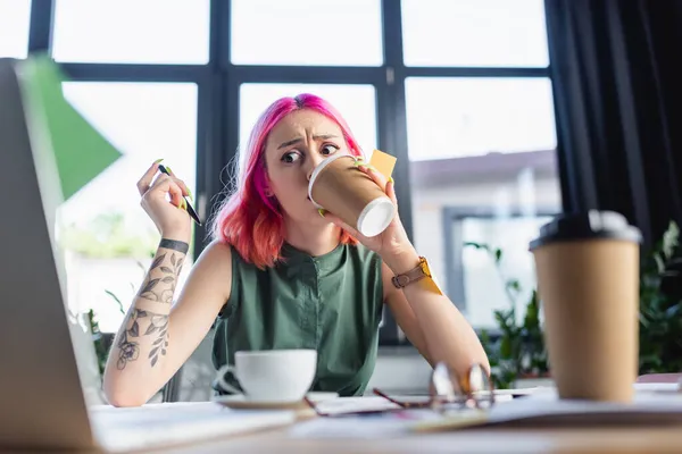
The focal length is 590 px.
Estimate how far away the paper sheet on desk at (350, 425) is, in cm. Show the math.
Endpoints: (292, 428), (429, 417)
True size ≈ 10.7 cm
Size in the image = sqrt((429 - 292)^2 + (428 - 417)^2) = 137 px
Depth = focal length * true size / size in the image = 590 * 10.7 / 137 = 46.1 cm
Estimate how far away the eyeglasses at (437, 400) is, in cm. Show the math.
Endpoints: (304, 397), (494, 389)
True size ≈ 20.7 cm
Size in the image = sqrt((494 - 304)^2 + (397 - 389)^2) = 190 px
Depth = focal length * true size / size in the image = 590 * 20.7 / 190 = 64.3 cm
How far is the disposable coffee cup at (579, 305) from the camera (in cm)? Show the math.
Endpoints: (589, 210), (586, 399)
True size ≈ 16.8 cm
Size in the image = sqrt((589 - 586)^2 + (399 - 210)^2) = 189 px
Depth = focal length * true size / size in the image = 590 * 16.8 / 189 = 52.4 cm
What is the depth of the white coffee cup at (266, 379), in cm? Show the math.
Endpoints: (216, 374), (315, 374)
True size ≈ 10.6 cm
Size in the image = 315 - 216 = 99 px
Depth = focal length * true size / size in the image = 590 * 10.6 / 99 = 63.2 cm
